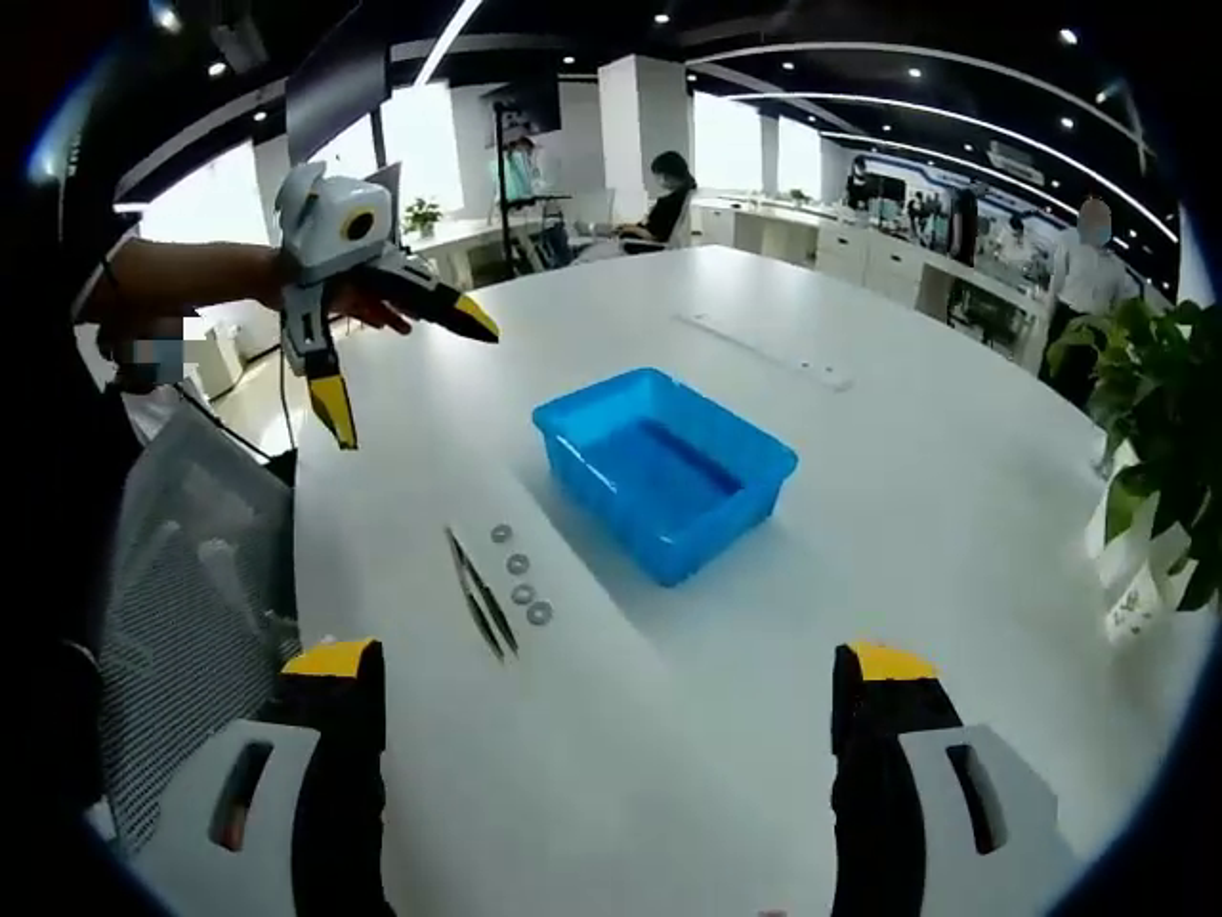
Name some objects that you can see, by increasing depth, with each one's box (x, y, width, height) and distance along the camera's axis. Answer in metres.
1. blue plastic bin: [533, 369, 265, 217]; 0.318 m
2. white cabinet: [867, 233, 59, 48]; 1.745 m
3. white cabinet: [815, 225, 54, 60]; 2.001 m
4. green potted plant: [401, 199, 40, 40]; 2.450 m
5. black monitor: [876, 176, 31, 28]; 2.807 m
6. white cabinet: [699, 208, 36, 38]; 2.903 m

